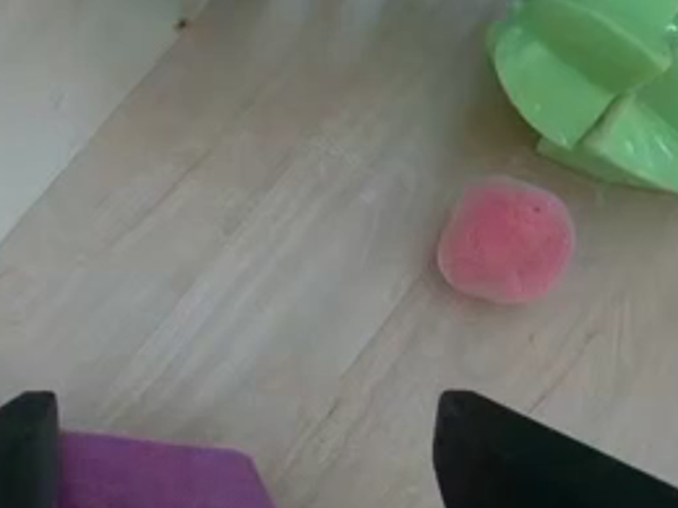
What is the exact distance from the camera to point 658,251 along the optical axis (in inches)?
10.02

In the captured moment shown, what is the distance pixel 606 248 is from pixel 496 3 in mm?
77

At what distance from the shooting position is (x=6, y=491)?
7.8 centimetres

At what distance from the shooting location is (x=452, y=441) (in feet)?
0.345

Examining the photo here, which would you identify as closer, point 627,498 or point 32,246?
point 627,498

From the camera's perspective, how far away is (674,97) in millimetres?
227

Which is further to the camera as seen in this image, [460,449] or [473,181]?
[473,181]

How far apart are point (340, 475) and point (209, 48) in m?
0.122

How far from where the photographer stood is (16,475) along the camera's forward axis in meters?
0.080

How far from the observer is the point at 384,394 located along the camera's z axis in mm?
229

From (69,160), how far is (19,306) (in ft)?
0.138

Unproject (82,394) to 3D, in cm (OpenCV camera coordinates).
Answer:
(-6.7, 3.7, 21.0)

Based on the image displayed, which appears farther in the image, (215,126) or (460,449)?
(215,126)

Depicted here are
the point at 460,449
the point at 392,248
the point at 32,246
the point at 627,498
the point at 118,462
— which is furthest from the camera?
the point at 392,248

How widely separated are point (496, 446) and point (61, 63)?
179 mm

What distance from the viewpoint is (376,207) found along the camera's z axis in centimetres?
23.9

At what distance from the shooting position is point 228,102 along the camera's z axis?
0.235 meters

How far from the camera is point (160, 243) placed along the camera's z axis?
0.732 ft

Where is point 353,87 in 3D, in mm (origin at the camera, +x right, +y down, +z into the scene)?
(3, -47, 244)

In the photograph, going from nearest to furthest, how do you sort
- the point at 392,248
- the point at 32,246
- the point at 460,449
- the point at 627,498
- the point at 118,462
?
the point at 627,498
the point at 460,449
the point at 118,462
the point at 32,246
the point at 392,248

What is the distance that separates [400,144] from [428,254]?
32 millimetres

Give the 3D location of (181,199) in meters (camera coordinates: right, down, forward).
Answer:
(-0.043, -0.015, 0.227)

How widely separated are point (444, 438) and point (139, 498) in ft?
0.348
